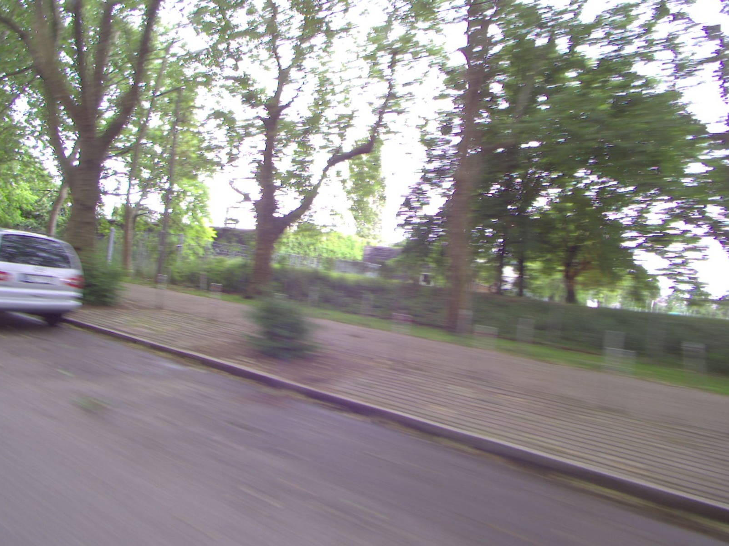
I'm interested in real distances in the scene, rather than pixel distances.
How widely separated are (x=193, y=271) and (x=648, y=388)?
18207 mm

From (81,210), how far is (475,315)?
1301cm

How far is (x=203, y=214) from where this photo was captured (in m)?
35.4

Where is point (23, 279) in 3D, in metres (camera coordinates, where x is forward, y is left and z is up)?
(7.49, 5.91, -0.11)

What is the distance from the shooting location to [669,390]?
9.47 meters

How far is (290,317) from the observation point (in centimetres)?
786

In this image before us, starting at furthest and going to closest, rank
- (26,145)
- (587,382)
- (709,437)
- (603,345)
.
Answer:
(26,145) > (603,345) > (587,382) > (709,437)

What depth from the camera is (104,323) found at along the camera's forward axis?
9181 millimetres

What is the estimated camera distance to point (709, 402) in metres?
8.65

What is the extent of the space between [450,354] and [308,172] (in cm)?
525

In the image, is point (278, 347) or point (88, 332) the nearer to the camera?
point (278, 347)

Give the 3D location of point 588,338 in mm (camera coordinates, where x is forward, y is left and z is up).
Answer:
(13997, -6788, -1913)

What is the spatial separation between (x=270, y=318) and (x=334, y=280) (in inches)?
539

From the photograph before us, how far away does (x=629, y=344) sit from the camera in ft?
45.6

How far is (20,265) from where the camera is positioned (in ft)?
24.4

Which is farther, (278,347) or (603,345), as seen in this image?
(603,345)

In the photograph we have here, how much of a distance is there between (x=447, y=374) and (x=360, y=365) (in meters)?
1.59

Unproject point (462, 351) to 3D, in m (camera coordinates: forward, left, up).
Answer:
(11.21, -2.41, -1.87)

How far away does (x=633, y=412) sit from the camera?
717 centimetres

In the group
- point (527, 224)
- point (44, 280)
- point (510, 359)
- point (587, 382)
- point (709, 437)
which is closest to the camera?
point (709, 437)

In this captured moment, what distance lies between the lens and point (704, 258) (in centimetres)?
2182

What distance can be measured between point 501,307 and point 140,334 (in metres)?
13.4

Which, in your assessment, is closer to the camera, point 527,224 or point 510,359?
point 510,359
